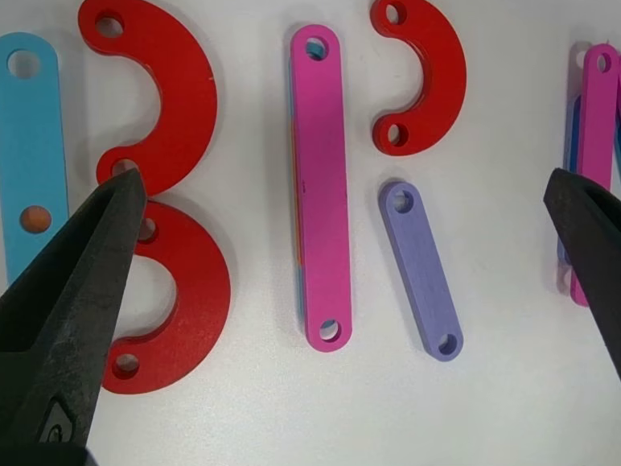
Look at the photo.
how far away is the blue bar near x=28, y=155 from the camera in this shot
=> I'd estimate 0.167 metres.
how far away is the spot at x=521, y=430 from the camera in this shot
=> I'd estimate 0.273 metres.
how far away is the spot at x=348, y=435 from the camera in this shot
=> I'd estimate 0.237 metres.
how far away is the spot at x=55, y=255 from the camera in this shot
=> I'd estimate 0.090 metres.
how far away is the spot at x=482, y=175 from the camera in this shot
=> I'd estimate 0.246 metres.
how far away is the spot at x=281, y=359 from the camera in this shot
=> I'd estimate 0.221 metres.
